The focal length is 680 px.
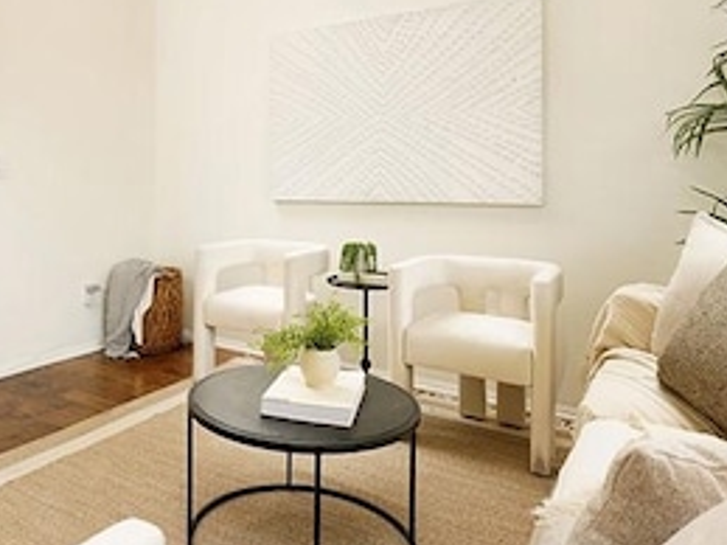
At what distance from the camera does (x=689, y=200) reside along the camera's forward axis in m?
2.96

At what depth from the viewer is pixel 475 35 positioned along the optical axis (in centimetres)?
312

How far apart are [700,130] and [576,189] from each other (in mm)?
586

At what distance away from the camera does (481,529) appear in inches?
87.1

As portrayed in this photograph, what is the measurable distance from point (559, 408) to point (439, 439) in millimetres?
641

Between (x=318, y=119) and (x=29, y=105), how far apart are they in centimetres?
152

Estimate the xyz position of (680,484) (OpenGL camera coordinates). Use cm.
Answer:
(35, -23, -95)

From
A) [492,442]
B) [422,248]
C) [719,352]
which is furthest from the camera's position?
[422,248]

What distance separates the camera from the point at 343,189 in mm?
3489

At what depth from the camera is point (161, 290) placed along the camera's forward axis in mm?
3755

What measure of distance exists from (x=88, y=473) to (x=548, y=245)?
6.83 ft

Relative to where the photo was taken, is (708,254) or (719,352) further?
(708,254)

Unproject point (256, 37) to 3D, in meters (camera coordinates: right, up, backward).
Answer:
(-0.61, 1.33, -3.64)

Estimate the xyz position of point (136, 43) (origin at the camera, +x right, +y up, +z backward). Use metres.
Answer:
(-1.40, 1.41, -3.82)

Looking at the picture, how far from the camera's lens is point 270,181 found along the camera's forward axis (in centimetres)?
367

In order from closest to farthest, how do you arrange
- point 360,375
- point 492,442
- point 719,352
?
point 719,352 < point 360,375 < point 492,442

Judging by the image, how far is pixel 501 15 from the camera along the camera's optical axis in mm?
3073

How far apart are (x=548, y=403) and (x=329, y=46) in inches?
76.7

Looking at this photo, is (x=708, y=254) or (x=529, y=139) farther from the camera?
(x=529, y=139)

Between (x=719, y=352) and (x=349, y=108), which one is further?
(x=349, y=108)

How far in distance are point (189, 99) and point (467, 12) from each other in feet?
5.60

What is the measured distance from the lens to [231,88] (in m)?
3.76

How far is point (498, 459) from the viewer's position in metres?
2.72
